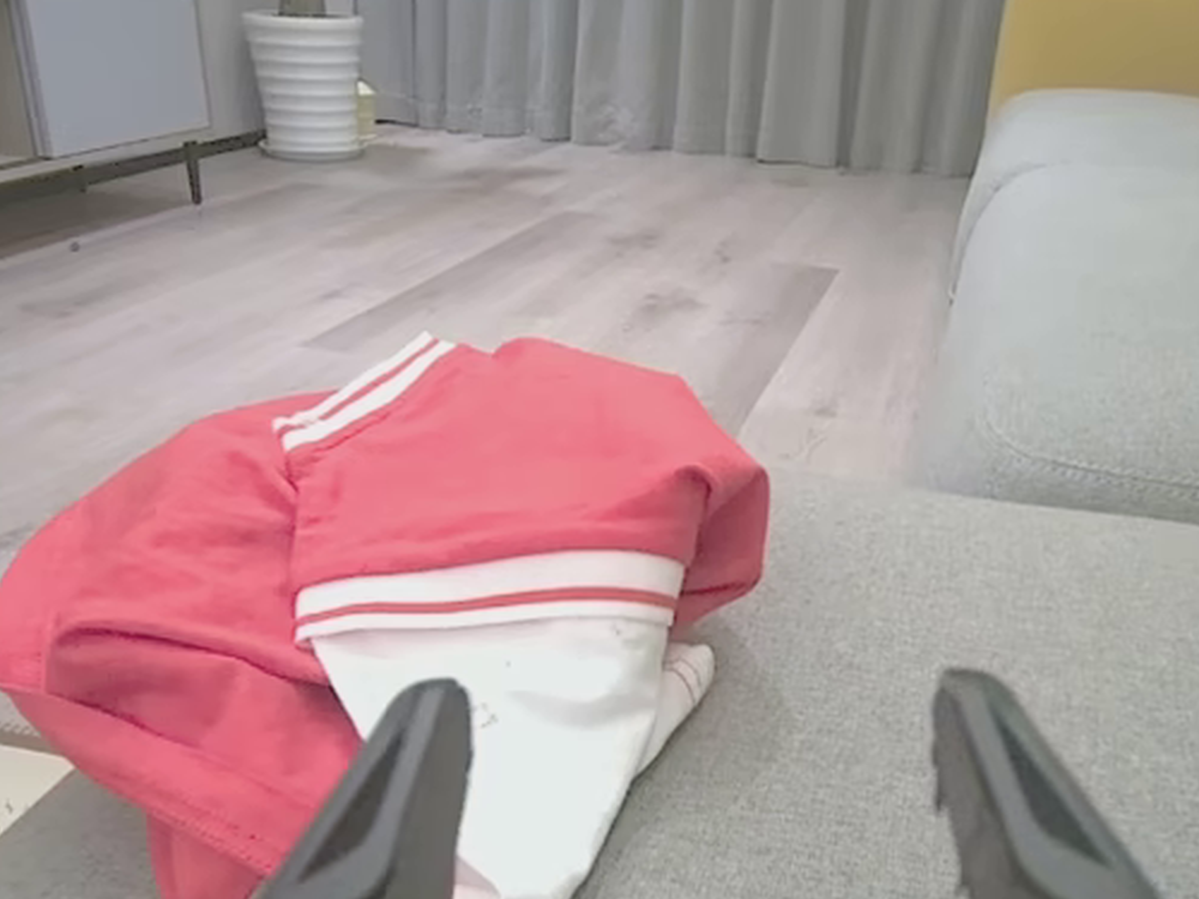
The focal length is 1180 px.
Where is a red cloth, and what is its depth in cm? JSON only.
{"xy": [528, 454], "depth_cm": 34.7}
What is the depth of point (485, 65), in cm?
383.5
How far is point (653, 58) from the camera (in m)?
3.71
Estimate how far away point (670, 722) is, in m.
0.33
